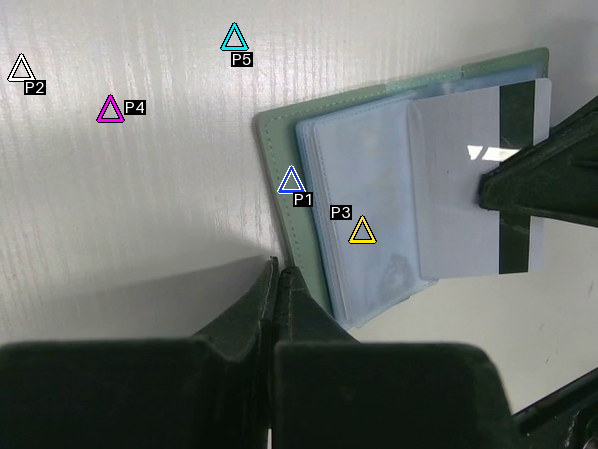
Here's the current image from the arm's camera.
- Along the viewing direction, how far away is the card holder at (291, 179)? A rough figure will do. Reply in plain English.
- Depth: 143 mm.
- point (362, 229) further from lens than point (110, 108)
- yes
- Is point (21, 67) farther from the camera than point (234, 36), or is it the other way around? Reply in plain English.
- Point (234, 36).
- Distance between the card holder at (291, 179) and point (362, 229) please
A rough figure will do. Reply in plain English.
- roughly 39 mm
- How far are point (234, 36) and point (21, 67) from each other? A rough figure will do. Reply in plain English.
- 64 mm
